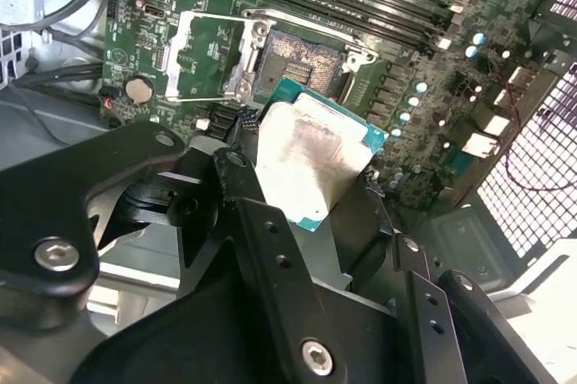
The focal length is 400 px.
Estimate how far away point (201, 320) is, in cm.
6.7
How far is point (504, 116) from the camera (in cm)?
29.1
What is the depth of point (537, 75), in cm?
28.1
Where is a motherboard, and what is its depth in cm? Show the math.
Pixel: (412, 37)
Edges: (103, 78), (533, 78)
Size in pixels = 533 - 103 = 430 px
Actual size ~ 32.1 cm
Depth = focal length * actual size / size in pixels = 400 * 32.1 / 430 = 29.9 cm
